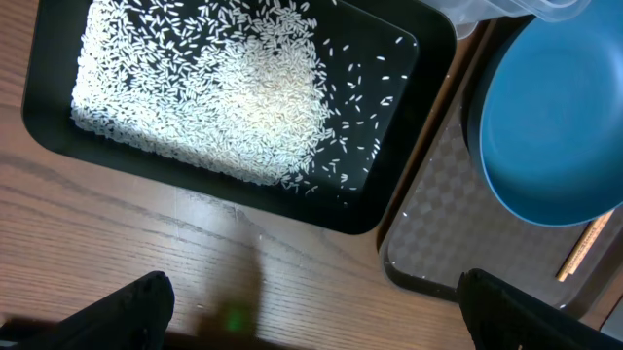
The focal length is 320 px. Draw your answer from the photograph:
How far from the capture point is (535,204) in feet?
1.006

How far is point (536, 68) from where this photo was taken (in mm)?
295

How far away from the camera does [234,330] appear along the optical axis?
328 millimetres

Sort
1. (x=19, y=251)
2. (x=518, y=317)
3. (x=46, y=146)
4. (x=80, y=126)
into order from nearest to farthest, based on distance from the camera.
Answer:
(x=518, y=317) → (x=46, y=146) → (x=80, y=126) → (x=19, y=251)

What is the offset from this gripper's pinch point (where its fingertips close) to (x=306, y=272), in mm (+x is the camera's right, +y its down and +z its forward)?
(-7, 65, 227)

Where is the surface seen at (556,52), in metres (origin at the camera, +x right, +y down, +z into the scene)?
(0.228, -0.116, 0.294)

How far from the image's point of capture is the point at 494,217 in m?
0.338

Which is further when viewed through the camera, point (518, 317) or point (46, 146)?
point (46, 146)

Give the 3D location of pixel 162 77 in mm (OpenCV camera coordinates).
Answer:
(-119, -77, 246)

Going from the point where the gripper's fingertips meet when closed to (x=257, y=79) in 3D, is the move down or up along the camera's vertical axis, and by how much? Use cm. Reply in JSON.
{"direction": "up", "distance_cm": 11.2}

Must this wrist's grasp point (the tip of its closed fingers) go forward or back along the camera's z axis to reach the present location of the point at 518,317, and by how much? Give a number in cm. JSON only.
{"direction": "back", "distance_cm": 2.8}

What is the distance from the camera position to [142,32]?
235 mm

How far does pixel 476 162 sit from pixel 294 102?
0.169 metres

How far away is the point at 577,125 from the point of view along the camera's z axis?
31.7cm

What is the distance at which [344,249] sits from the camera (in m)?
0.321

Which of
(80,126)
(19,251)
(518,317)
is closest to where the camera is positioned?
(518,317)

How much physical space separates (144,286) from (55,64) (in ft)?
0.703

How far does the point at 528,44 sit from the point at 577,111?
0.092m

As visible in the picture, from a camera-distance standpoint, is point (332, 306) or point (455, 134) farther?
point (332, 306)

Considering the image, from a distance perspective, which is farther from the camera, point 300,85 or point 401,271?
point 401,271

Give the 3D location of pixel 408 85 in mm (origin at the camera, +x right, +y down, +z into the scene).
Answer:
(83, -80, 279)

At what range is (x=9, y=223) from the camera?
26.2 centimetres

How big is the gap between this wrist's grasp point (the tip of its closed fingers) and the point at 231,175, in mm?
198

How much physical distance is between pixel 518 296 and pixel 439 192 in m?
0.257

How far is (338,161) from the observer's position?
0.291 meters

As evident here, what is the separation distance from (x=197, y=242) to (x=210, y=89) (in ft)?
0.458

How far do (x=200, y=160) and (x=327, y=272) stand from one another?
168mm
